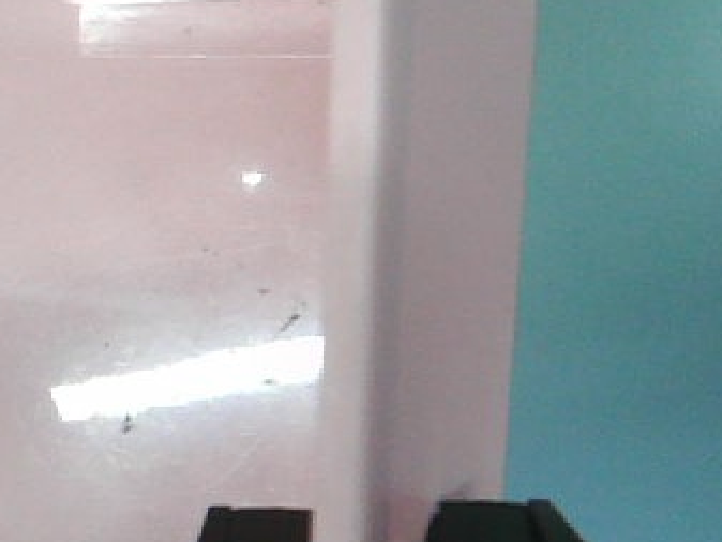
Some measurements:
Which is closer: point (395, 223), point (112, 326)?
point (395, 223)
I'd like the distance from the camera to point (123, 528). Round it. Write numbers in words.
twenty centimetres
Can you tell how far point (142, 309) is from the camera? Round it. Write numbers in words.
twenty centimetres
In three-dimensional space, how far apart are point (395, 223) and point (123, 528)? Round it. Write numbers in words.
thirteen centimetres
